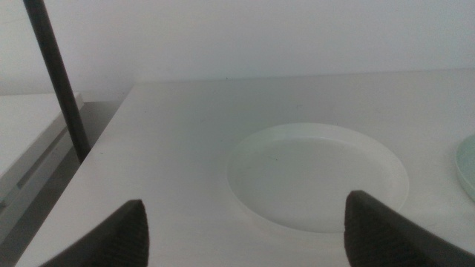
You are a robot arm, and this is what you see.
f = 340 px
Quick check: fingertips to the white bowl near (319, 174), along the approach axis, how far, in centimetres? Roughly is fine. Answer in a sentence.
The axial distance from the jaws to the white bowl near (319, 174) is 24 centimetres.
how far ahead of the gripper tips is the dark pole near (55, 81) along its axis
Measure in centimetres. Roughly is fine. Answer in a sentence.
The dark pole near (55, 81) lies ahead of the gripper tips, along the gripper axis, by 29 centimetres.
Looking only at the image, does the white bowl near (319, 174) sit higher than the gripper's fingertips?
Yes.
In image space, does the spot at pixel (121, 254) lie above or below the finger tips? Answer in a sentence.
The spot at pixel (121, 254) appears below the finger tips in the camera image.
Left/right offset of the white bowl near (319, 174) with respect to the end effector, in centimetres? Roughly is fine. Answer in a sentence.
Taken left-right from the claw, the white bowl near (319, 174) is located 9 centimetres to the right.
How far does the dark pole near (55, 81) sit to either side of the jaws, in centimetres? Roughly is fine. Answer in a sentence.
To be in line with the dark pole near (55, 81), the fingertips should slide 21 centimetres to the left.
